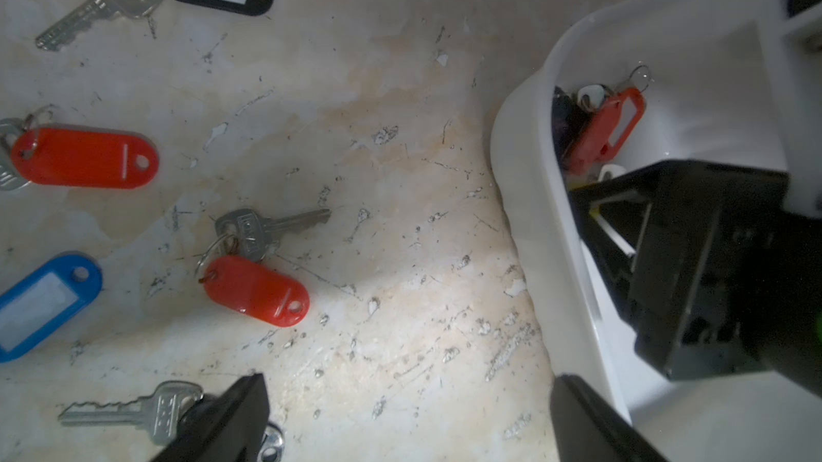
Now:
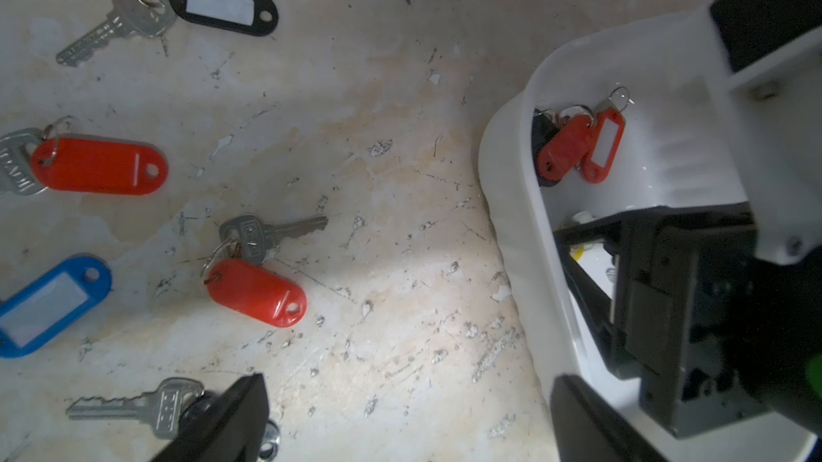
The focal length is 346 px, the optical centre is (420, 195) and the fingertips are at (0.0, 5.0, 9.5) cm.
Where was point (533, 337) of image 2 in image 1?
[549, 334]
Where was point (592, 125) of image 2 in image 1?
[612, 104]
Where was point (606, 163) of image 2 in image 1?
[625, 145]
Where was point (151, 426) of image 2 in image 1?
[148, 431]
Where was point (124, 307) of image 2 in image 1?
[116, 308]
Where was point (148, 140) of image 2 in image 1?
[137, 129]
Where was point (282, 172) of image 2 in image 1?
[280, 162]
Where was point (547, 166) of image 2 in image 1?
[565, 150]
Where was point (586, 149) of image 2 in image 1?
[605, 131]
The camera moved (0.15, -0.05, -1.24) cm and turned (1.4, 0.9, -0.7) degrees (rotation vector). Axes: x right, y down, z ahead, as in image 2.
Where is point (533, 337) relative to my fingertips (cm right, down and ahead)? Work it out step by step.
Same point in image 1: (549, 334)
Lens distortion: small
Without the rotation = (549, 334) rotated by (-1.4, -0.9, 0.7) degrees = (542, 345)
Shift in x = 542 − 533 = 9 px, too small to triangulate
Depth ≈ 19.3 cm
Right of the camera ≈ 6.3 cm
Down from the camera ≈ 7.5 cm
From the fingertips = (right, down, depth) − fingertips = (6.3, 7.5, 19.3) − (0.0, 5.0, 9.5) = (6.3, 2.5, 9.8) cm
Between the fingers? no
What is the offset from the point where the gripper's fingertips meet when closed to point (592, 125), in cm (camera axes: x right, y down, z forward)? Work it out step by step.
Same point in image 1: (612, 104)
Lens distortion: small
Without the rotation = (612, 104) rotated by (-1.4, -0.9, 0.7) degrees = (605, 116)
Shift in x = 605 − 592 = 13 px
Pixels from centre = 605 − 420 = 185 px
Depth = (focal length × move right − pixels from centre × move ahead) ÷ shift = (346 × 0.15 − 185 × (-1.24)) ÷ 13 = (51.9 − (-229.4)) ÷ 13 = 281.3 ÷ 13 = 21.6 cm
Right of the camera ≈ 10.8 cm
Down from the camera ≈ -4.1 cm
From the fingertips = (right, down, depth) − fingertips = (10.8, -4.1, 21.6) − (0.0, 5.0, 9.5) = (10.8, -9.1, 12.1) cm
Between the fingers? no
